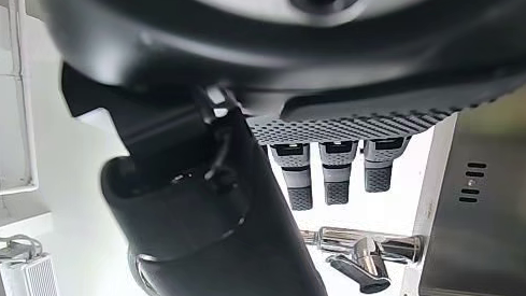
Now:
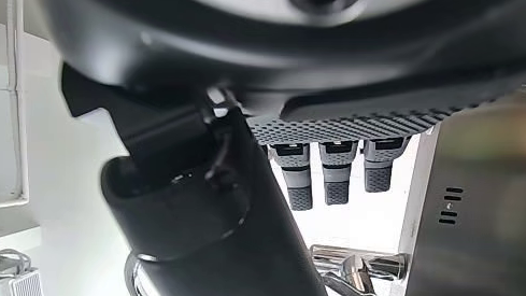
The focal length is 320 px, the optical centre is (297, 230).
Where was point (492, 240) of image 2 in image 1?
[516, 220]
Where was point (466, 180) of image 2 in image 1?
[489, 155]
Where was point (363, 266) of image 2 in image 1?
[375, 249]
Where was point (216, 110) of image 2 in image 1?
on the gripper
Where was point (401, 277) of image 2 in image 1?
[417, 260]
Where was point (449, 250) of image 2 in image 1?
[468, 231]
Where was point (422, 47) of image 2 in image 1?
on the gripper
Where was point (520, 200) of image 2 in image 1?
out of view
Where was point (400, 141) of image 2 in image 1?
on the gripper
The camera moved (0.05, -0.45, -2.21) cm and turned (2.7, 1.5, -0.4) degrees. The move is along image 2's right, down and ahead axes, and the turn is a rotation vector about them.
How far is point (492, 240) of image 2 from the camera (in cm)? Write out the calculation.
Match in image 1: (516, 220)
Lens distortion: small
Corrected for the turn = (516, 220) rotated by (-2.7, -1.5, 0.4) degrees = (504, 237)
Shift in x = 504 − 492 = 12 px
Pixels from centre = 504 − 297 = 207 px
Depth = (focal length × move right − pixels from centre × move ahead) ÷ shift = (320 × 0.05 − 207 × (-2.21)) ÷ 12 = (16 − (-457.47)) ÷ 12 = 473.47 ÷ 12 = 39.5 cm
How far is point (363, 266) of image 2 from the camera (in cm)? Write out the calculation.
Match in image 1: (375, 249)
Lens distortion: small
Corrected for the turn = (375, 249) rotated by (-2.7, -1.5, 0.4) degrees = (366, 265)
Shift in x = 366 − 363 = 3 px, too small to triangulate
Depth ≈ 46.7 cm
